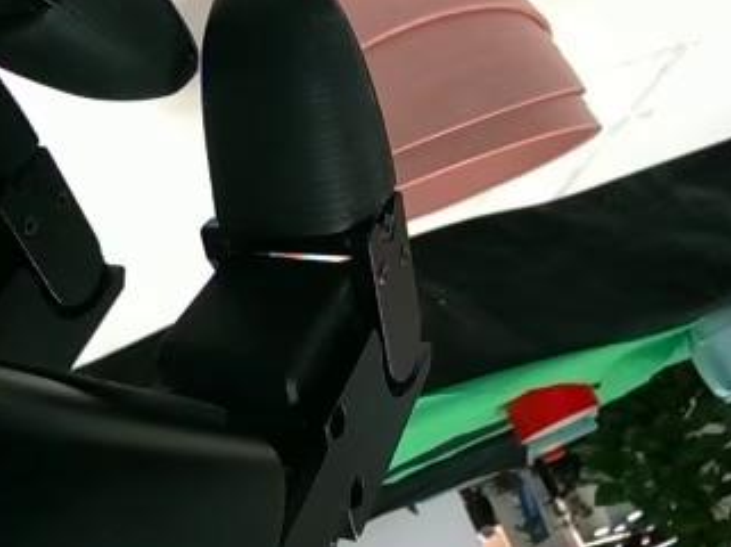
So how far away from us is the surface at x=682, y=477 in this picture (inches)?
157.1 inches
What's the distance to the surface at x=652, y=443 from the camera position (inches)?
157.7 inches
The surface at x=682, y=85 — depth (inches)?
25.5 inches
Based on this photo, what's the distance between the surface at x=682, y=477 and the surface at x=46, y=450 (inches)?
167.2 inches
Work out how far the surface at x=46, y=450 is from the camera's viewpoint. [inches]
2.6 inches
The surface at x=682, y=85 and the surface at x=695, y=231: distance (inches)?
16.7 inches
